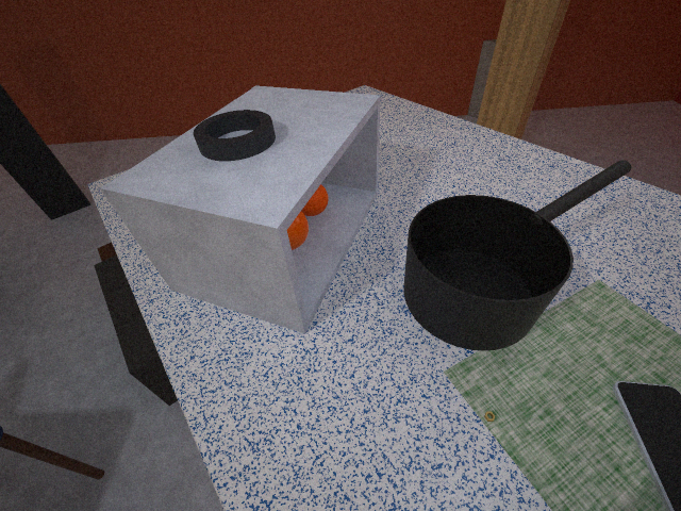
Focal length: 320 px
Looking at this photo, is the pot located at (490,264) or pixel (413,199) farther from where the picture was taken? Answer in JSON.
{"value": "pixel (413,199)"}
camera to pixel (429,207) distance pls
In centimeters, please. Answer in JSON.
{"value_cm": 48.0}
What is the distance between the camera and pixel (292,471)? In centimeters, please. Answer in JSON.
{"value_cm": 35.5}
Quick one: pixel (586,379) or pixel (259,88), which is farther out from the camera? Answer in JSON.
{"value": "pixel (259,88)"}
